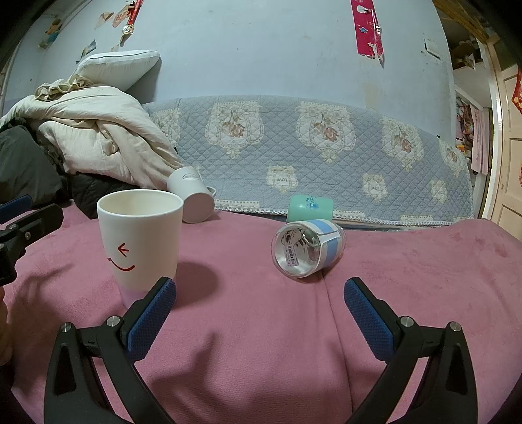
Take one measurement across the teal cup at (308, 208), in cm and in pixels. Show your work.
True size: about 8.9 cm
Edges: (288, 208), (333, 208)
Size in pixels = 333 - 288 = 45 px
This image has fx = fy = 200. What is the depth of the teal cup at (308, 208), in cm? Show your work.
Distance from the camera = focal length * true size / size in pixels = 200 * 8.9 / 45 = 39.6 cm
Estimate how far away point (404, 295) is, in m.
0.20
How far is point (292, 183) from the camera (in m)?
0.56
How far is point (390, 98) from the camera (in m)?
0.55
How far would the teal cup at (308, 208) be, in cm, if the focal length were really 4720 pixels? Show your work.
Distance from the camera = focal length * true size / size in pixels = 4720 * 8.9 / 45 = 933.5 cm
